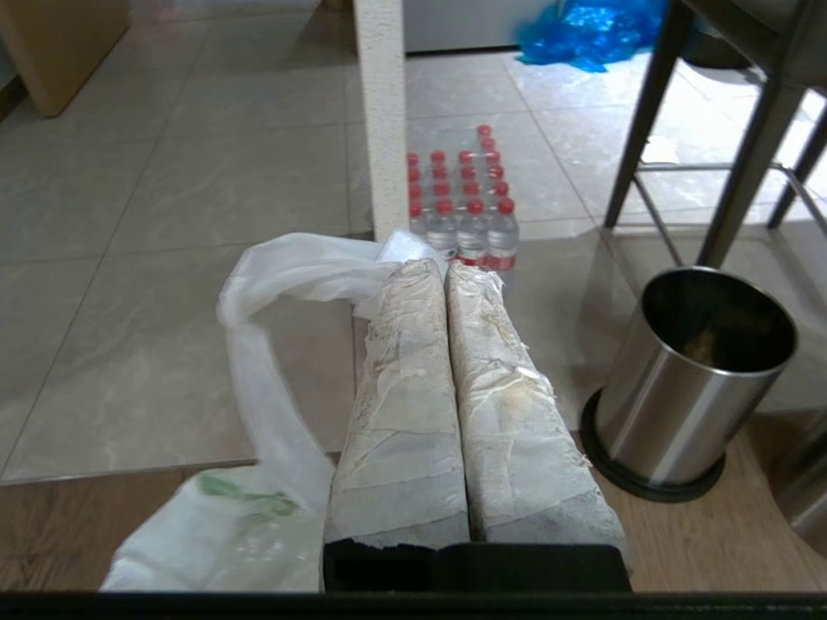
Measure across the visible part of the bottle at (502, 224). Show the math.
Actual span ≈ 15.0 cm
Opposite edges: (501, 271), (504, 198)
Span in pixels = √((504 − 501)² + (271 − 198)²) = 73 px
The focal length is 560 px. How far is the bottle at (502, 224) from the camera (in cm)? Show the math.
Depth = focal length × actual span ÷ span in pixels = 560 × 15.0 ÷ 73 = 115.1 cm
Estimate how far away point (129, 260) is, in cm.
134.7
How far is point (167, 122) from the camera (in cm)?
187.9
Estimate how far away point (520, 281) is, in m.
1.240
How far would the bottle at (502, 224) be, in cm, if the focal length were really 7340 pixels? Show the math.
Depth = focal length × actual span ÷ span in pixels = 7340 × 15.0 ÷ 73 = 1508.2 cm
